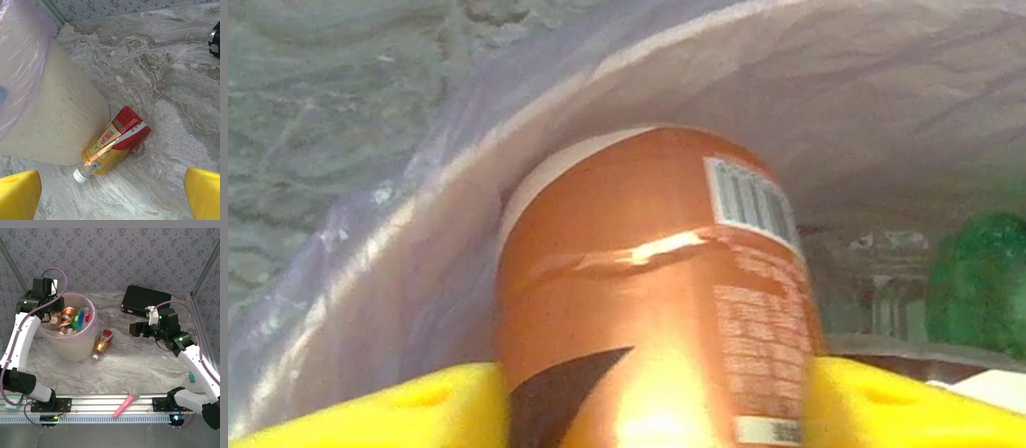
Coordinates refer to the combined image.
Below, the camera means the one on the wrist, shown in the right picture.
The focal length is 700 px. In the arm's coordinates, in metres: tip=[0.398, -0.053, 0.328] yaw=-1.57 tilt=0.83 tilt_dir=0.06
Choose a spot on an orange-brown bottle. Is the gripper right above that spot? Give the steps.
Orange-brown bottle: at (651, 300)
Where the gripper would land: (655, 403)
Offset right in the image ≈ -0.001 m
Offset up in the image ≈ 0.016 m
Image right, in the arm's axes = (cos(yaw), sin(yaw)) = (cos(-1.57), sin(-1.57)) = (0.001, -1.000)
Image up, in the arm's axes = (-sin(yaw), cos(yaw)) = (1.000, 0.001)
Move = offset right × image right + offset up × image up = -0.001 × (0.001, -1.000) + 0.016 × (1.000, 0.001) = (0.016, 0.001) m
Target = tip + move = (0.398, -0.053) + (0.016, 0.001) = (0.414, -0.052) m
Distance to move = √(0.016² + 0.001²) = 0.016 m
Lined up (within 0.02 m)? 0.016 < 0.02, so yes
